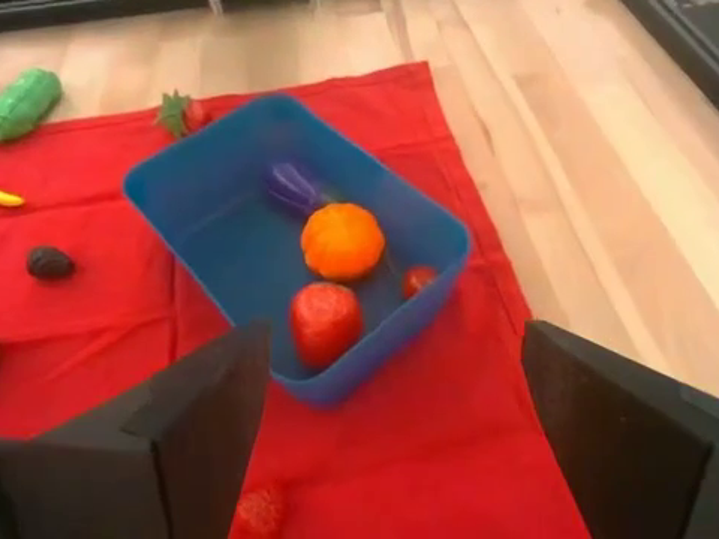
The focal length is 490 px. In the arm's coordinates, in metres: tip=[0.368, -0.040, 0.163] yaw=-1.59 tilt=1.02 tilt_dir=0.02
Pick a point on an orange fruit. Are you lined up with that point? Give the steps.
Orange fruit: at (343, 238)
Spot straight below the gripper: (397, 513)
Offset right in the picture ≈ -0.026 m
Offset up in the picture ≈ 0.148 m
Picture right, in the arm's axes = (cos(yaw), sin(yaw)) = (cos(-1.59), sin(-1.59)) = (-0.019, -1.000)
Picture up, in the arm's axes = (-sin(yaw), cos(yaw)) = (1.000, -0.019)
Move = offset right * picture right + offset up * picture up = -0.026 * (-0.019, -1.000) + 0.148 * (1.000, -0.019) = (0.148, 0.023) m
Goal = tip + move = (0.368, -0.040) + (0.148, 0.023) = (0.516, -0.017) m
Length of the move = sqrt(0.148^2 + 0.023^2) = 0.150 m
Lined up (within 0.02 m)? 0.150 >= 0.02, so no
